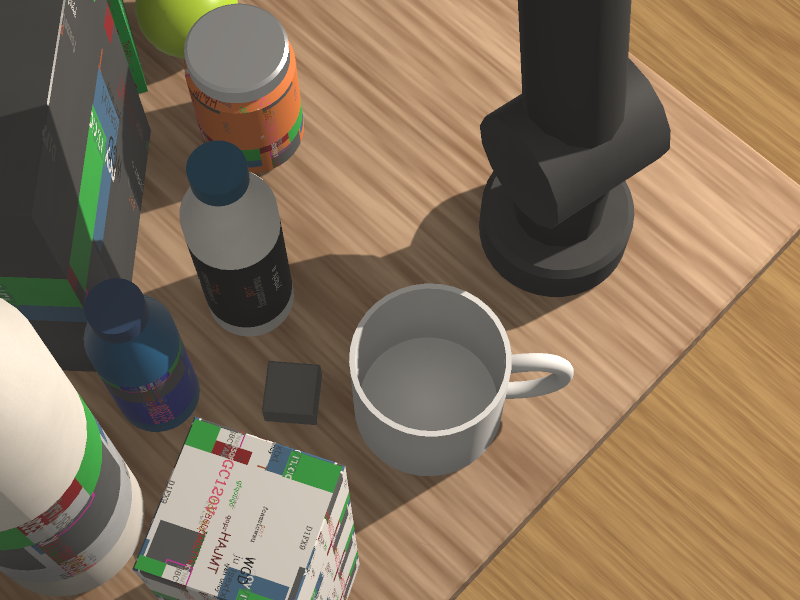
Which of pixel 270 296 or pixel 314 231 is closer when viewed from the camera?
pixel 270 296

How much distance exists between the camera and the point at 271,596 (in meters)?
0.57

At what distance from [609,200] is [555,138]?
0.13 meters

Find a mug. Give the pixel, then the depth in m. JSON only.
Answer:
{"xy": [438, 378], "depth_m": 0.815}

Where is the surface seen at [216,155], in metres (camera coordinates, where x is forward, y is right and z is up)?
(0.688, -0.090, 0.071)

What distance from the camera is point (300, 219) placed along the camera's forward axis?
85.9cm

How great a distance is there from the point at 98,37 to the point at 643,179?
34.3 cm

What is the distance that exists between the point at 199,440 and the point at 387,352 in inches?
9.62

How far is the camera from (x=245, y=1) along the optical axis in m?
0.92

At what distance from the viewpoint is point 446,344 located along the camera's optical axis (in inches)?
32.40

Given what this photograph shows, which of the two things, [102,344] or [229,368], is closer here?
[102,344]

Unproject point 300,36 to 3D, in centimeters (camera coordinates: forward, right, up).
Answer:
(90.9, -6.5, 17.1)

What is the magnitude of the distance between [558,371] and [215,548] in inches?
9.91

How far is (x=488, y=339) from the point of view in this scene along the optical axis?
779mm

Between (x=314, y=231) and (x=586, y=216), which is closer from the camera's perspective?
(x=586, y=216)

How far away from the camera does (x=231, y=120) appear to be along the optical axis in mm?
804

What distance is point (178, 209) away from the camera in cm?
86.1

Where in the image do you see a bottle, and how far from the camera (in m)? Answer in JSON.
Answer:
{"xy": [139, 356], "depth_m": 0.711}

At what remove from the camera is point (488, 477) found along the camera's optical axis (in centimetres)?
79.7
